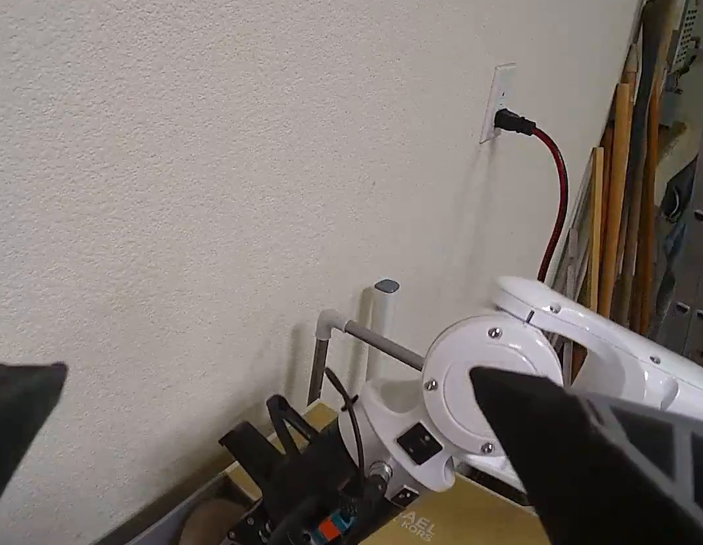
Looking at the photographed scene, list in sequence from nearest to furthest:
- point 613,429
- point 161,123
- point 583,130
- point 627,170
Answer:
1. point 613,429
2. point 161,123
3. point 583,130
4. point 627,170

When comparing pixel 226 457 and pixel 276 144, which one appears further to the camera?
pixel 226 457

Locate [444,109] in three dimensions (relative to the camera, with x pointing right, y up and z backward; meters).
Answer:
(0.120, 0.200, -0.795)

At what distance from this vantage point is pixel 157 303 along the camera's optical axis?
0.489 meters

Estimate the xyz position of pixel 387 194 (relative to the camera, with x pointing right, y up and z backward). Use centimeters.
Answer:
(4.6, 8.9, -74.6)

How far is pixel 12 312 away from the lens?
378 millimetres

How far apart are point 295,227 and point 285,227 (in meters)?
0.018

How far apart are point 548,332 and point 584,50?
1.027m

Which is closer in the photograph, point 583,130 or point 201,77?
point 201,77

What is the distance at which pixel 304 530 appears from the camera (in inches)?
14.94

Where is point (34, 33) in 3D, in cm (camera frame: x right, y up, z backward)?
(-17.3, 13.0, -31.9)

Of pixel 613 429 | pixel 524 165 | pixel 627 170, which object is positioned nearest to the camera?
pixel 613 429

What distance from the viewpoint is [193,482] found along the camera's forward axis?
0.635 m

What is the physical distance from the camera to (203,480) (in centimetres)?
65.0

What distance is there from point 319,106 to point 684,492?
1.735 ft

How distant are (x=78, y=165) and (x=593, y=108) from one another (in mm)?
1314

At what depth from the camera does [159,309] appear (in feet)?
1.624

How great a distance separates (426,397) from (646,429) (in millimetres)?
282

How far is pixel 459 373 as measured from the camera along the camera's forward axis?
356 millimetres

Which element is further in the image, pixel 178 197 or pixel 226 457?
pixel 226 457

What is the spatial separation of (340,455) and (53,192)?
0.239 metres

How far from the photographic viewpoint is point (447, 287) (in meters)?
1.049

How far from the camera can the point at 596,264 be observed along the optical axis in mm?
1647
